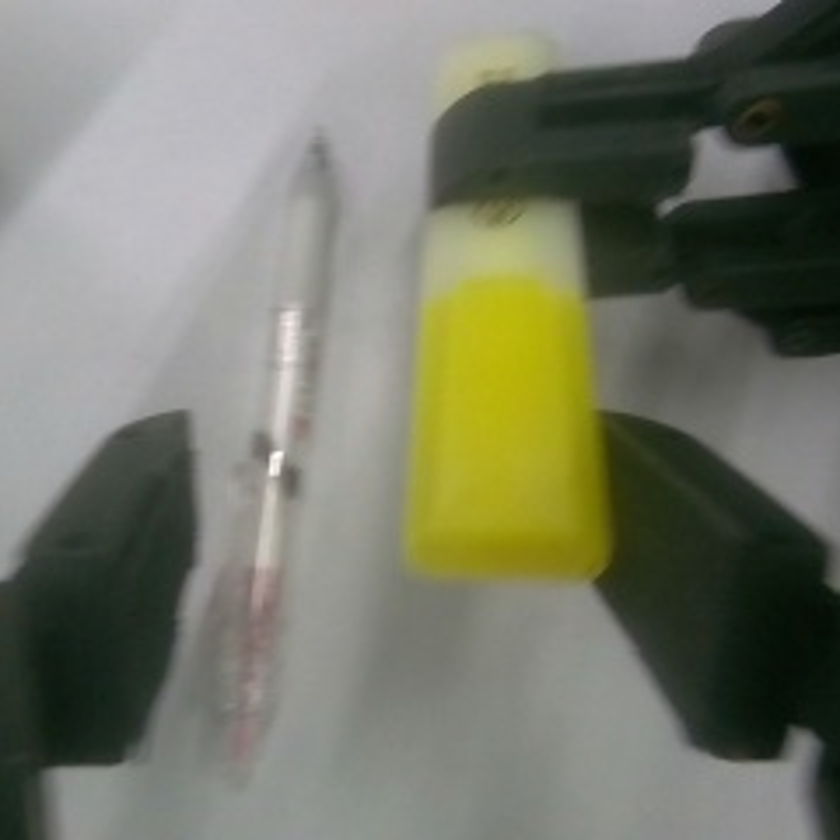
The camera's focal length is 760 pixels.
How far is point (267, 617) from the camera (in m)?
0.148
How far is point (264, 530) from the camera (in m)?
0.153
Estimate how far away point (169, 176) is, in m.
0.187
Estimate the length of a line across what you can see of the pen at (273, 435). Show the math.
Real size ~ 14.3 cm
Endpoints: (231, 767), (310, 145)
Size in the image = sqrt((310 - 231)**2 + (767 - 145)**2) = 627 px
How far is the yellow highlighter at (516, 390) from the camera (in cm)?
9.6
